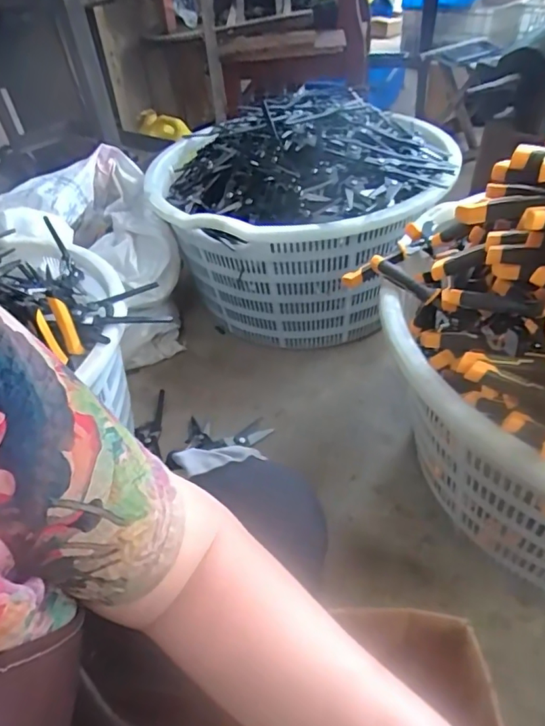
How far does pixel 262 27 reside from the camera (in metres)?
1.539

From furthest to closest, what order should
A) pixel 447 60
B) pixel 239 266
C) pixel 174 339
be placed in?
pixel 447 60, pixel 174 339, pixel 239 266

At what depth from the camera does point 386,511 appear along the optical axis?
80.4 cm

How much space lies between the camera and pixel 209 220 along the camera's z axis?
87.7cm

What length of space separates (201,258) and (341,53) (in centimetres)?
96.8

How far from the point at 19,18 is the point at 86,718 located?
56.95 inches

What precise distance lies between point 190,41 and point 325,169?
3.937 feet

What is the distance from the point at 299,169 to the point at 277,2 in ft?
4.105

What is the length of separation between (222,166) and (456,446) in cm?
73.2

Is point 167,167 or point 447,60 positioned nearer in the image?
point 167,167

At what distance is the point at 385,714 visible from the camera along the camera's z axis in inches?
9.84

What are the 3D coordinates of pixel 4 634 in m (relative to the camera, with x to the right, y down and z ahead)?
(-0.106, 0.108, 0.201)

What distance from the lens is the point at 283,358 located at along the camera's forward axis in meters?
1.083

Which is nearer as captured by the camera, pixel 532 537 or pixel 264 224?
pixel 532 537

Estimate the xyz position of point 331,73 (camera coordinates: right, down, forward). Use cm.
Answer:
(18.3, -90.1, 157.8)

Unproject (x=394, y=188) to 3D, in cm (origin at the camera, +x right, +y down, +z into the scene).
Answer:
(21.0, -30.1, 87.7)

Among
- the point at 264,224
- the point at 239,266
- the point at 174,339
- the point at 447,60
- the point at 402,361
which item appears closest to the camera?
the point at 402,361

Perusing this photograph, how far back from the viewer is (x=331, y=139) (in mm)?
967

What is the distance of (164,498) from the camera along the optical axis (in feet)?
0.938

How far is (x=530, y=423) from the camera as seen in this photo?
48.7cm

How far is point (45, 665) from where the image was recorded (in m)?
0.235

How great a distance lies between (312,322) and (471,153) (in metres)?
1.244

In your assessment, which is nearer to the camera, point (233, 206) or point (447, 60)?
point (233, 206)
